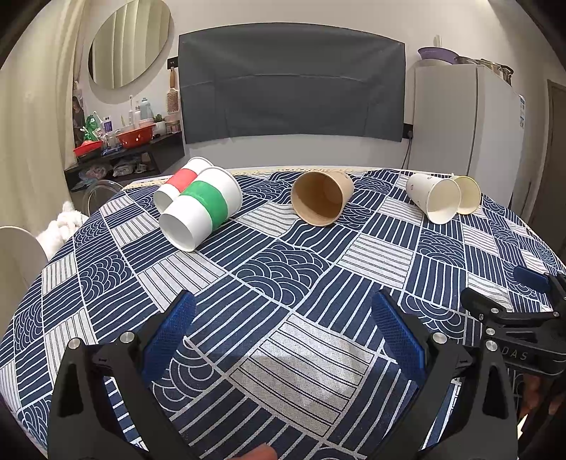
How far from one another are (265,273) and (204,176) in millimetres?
135

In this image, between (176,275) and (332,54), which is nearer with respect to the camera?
(176,275)

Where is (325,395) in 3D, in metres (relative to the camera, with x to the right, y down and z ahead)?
(0.027, 0.102, 0.105)

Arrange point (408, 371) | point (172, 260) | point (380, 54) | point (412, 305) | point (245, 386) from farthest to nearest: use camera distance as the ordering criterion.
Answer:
point (380, 54)
point (172, 260)
point (412, 305)
point (245, 386)
point (408, 371)

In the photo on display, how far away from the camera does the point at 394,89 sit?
0.864 metres

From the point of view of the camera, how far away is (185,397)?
0.098 meters

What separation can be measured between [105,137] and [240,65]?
2.578 ft

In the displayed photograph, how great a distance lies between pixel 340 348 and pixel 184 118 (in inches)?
44.49

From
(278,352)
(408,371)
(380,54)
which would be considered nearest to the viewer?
(408,371)

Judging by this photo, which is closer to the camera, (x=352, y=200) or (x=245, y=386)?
(x=245, y=386)

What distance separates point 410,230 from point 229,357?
26.8 cm

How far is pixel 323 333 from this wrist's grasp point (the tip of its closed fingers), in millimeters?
54

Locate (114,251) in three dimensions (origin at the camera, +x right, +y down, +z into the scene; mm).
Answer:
(-223, 28, 225)

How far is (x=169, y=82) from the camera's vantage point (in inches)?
30.87

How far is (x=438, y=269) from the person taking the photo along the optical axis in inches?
7.79

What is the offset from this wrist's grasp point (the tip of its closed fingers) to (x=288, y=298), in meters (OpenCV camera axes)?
(0.005, 0.023, 0.047)

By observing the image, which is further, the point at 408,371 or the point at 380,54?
the point at 380,54

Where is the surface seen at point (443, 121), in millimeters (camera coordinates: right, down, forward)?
(762, -514, 721)

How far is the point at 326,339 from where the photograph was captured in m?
0.142

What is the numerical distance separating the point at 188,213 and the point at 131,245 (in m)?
0.115

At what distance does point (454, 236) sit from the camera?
0.820ft

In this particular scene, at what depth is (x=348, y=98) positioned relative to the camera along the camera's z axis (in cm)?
89.7

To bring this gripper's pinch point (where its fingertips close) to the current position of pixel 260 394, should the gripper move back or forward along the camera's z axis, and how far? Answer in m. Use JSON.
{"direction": "back", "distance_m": 0.024}

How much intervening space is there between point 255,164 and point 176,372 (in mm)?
1044

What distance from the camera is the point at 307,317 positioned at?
16.0cm

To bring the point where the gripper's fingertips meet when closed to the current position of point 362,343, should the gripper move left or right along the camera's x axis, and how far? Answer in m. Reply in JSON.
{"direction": "right", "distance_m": 0.059}

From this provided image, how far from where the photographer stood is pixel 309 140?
101.4cm
